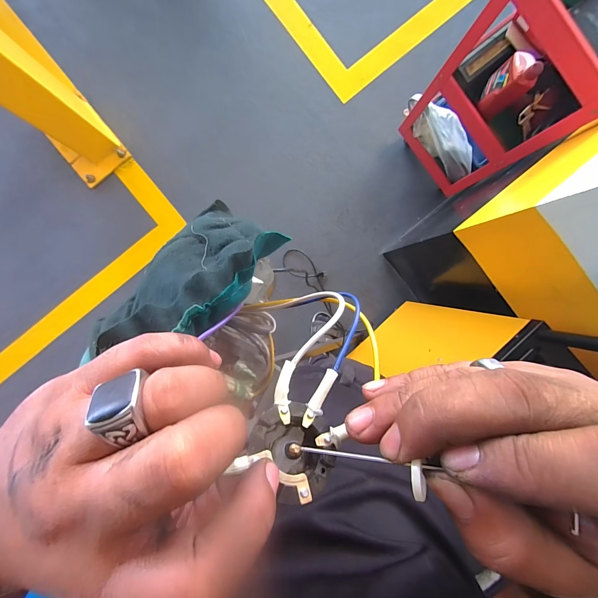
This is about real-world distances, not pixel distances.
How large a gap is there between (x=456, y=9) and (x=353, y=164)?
2.318 ft

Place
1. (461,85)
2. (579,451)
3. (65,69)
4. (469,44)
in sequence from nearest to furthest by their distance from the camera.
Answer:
(579,451)
(469,44)
(461,85)
(65,69)

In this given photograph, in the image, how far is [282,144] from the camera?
1.314 m

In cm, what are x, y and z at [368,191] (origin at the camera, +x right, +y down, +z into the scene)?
(30.2, -46.6, 129.8)

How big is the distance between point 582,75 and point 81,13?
1763 mm

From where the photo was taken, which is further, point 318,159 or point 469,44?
point 318,159

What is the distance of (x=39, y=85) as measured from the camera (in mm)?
977

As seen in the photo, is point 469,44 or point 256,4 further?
point 256,4

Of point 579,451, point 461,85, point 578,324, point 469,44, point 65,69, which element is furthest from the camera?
point 65,69

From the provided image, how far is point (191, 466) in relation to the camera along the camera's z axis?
8.2 cm

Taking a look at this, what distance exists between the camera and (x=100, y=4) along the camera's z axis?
48.94 inches

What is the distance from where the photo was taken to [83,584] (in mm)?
86

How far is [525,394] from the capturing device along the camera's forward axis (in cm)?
9.1

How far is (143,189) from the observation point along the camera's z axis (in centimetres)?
128.4

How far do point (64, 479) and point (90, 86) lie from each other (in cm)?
170.8

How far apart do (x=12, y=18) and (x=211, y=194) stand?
103.3cm

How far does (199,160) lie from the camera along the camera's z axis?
51.86 inches

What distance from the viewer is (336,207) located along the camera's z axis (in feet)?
4.261

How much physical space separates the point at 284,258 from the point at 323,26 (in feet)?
3.448

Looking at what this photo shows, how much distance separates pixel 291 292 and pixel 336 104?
0.830 meters

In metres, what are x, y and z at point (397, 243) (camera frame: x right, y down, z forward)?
(0.425, -0.241, 1.297)

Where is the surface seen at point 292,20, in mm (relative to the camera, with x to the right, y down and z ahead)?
(-26, -1163, 1252)

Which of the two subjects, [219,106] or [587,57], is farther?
[219,106]
